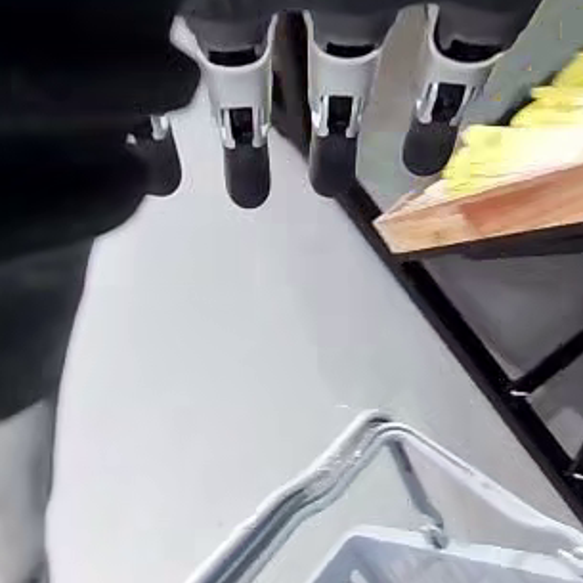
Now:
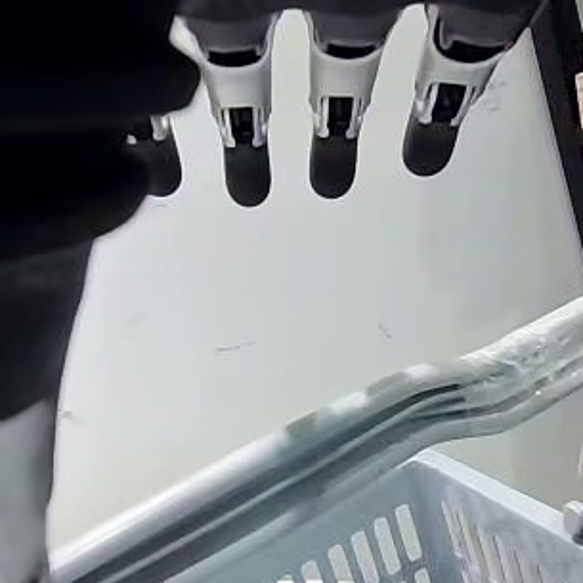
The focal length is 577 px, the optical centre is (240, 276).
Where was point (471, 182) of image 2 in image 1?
[335, 310]
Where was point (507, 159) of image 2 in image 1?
[354, 285]
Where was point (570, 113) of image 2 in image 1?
[383, 242]
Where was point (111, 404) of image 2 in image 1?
[119, 582]
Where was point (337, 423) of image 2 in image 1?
[237, 531]
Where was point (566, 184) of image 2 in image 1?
[402, 287]
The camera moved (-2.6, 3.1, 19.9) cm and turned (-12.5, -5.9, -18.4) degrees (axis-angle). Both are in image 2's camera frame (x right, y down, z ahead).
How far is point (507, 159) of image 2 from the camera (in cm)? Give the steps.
In image 1: (354, 285)
Lens distortion: small
Corrected for the turn = (354, 285) rotated by (12.5, 5.9, 18.4) degrees = (430, 205)
Disparity in x = 430 - 507 = -77 px
Pixels from centre = 430 - 240 = 190 px
Depth = (focal length · move right - pixels from centre · move ahead) / disparity = (577 · (-2.6) - 190 · 19.9) / (-77) = (-1500.2 - 3781) / (-77) = -5281.2 / (-77) = 68.6 cm
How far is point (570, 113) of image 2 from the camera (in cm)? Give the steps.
In image 1: (383, 242)
Lens distortion: small
Corrected for the turn = (383, 242) rotated by (12.5, 5.9, 18.4) degrees = (477, 172)
Disparity in x = 477 - 570 = -93 px
Pixels from centre = 477 - 240 = 237 px
Depth = (focal length · move right - pixels from centre · move ahead) / disparity = (577 · (-2.6) - 237 · 19.9) / (-93) = (-1500.2 - 4716.3) / (-93) = -6216.5 / (-93) = 66.8 cm
